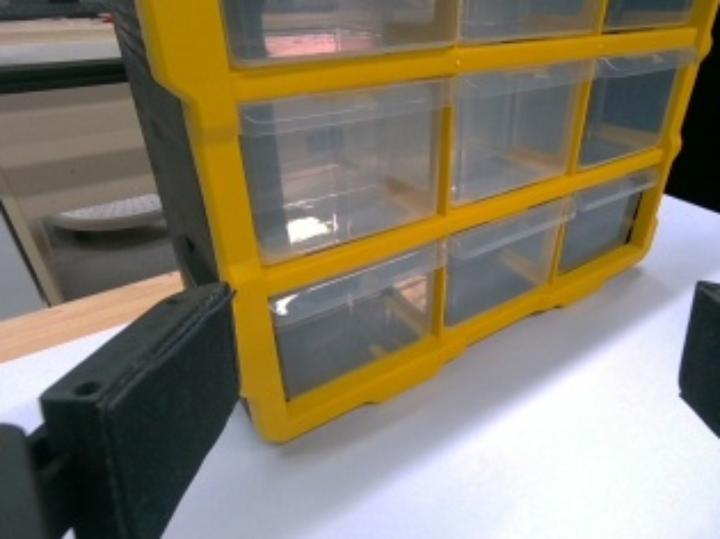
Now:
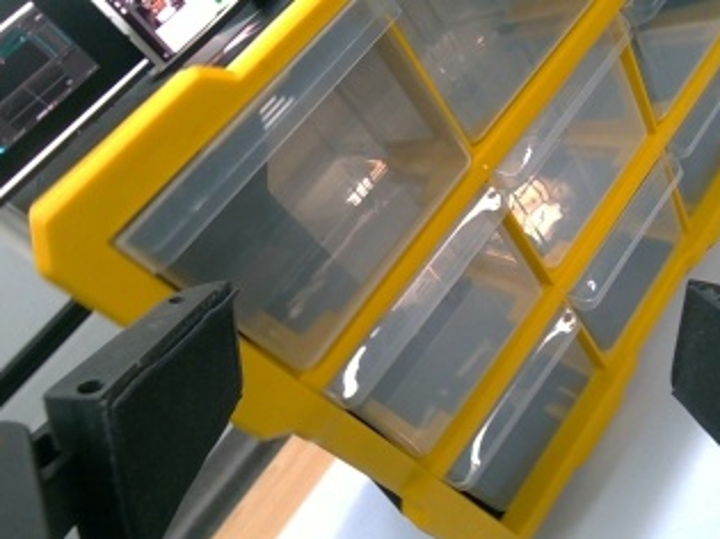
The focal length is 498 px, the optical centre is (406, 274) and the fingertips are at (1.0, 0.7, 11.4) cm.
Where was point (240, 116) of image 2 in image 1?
out of view
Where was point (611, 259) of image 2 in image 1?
[494, 236]
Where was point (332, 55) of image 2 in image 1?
out of view
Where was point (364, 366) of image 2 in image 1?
[282, 113]
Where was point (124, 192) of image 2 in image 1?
out of view
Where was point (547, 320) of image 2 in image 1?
[425, 239]
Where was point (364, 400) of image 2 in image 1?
[258, 139]
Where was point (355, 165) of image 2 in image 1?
out of view
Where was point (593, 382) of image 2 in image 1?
[421, 343]
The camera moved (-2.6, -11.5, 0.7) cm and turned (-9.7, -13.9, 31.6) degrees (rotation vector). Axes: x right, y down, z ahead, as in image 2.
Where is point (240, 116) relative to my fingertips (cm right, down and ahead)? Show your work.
Match in image 1: out of view, so can't triangulate
Depth by eye ≈ 14.8 cm
Right of the camera = (x - centre x) * depth / focal length = (240 - 406) * 14.8 / 498 = -4.9 cm
Down from the camera = (y - centre y) * depth / focal length = (116 - 274) * 14.8 / 498 = -4.7 cm
Offset = (right, down, depth) - fingertips = (-4.9, -4.7, 14.8) - (1.0, 0.7, 11.4) = (-5.9, -5.4, 3.4) cm
Would the fingertips close on that exact spot? no
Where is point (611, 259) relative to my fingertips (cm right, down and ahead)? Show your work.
Match in image 1: (494, 236)
Lens distortion: small
Corrected for the turn = (494, 236) rotated by (9.7, 13.9, -31.6) degrees = (564, 67)
Shift in y = 67 - 259 = -192 px
Pixels from centre = 67 - 274 = -207 px
Depth = (focal length * move down - pixels from centre * move ahead) / shift = (498 * (-11.5) - (-207) * 0.7) / (-192) = (-5727 - (-144.9)) / (-192) = -5582.1 / (-192) = 29.1 cm
Right of the camera = (x - centre x) * depth / focal length = (611 - 406) * 29.1 / 498 = 12.0 cm
Down from the camera = (y - centre y) * depth / focal length = (259 - 274) * 29.1 / 498 = -0.9 cm
Offset = (right, down, depth) - fingertips = (12.0, -0.9, 29.1) - (1.0, 0.7, 11.4) = (11.0, -1.6, 17.7) cm
Would the fingertips close on that exact spot? no
